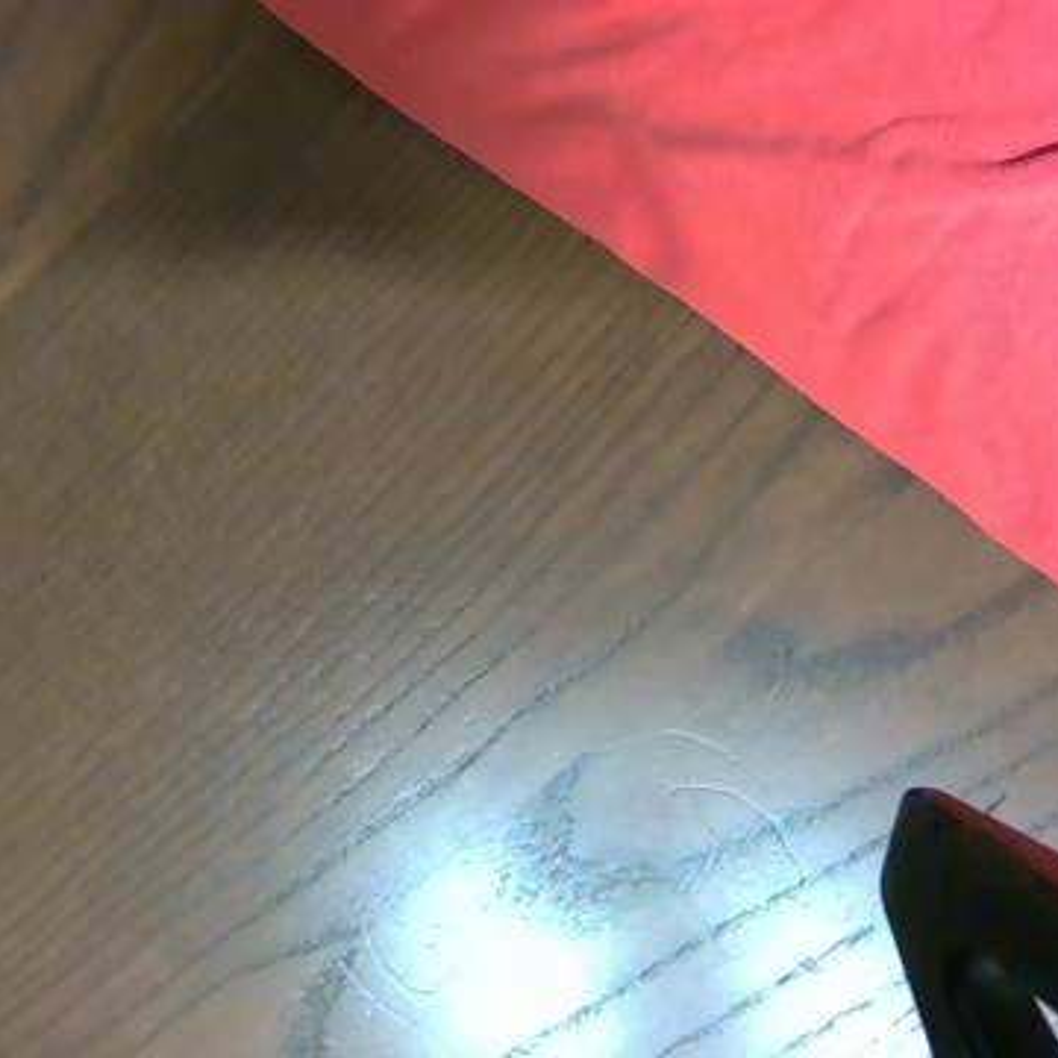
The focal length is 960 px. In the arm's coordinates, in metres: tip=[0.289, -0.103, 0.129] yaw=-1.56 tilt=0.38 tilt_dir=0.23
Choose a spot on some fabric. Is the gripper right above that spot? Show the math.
Fabric: at (994, 204)
Going straight down, the gripper lands at: (460, 635)
Gap right in the picture ≈ 0.119 m
Gap up in the picture ≈ 0.100 m
Picture right, in the arm's axes = (cos(yaw), sin(yaw)) = (cos(-1.56), sin(-1.56)) = (0.011, -1.000)
Picture up, in the arm's axes = (-sin(yaw), cos(yaw)) = (1.000, 0.011)
Move = gap right × picture right + gap up × picture up = 0.119 × (0.011, -1.000) + 0.100 × (1.000, 0.011) = (0.101, -0.118) m
Goal = tip + move = (0.289, -0.103) + (0.101, -0.118) = (0.390, -0.221) m
Length of the move = √(0.101² + (-0.118)²) = 0.155 m
Lined up (within 0.02 m)? 0.155 ≥ 0.02, so no
